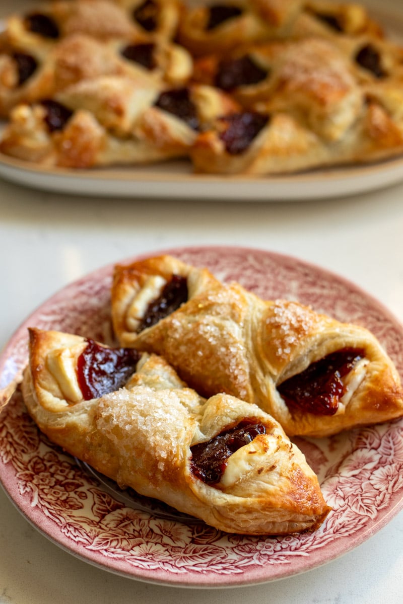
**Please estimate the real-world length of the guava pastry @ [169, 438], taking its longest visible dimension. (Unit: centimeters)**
about 10.9 cm

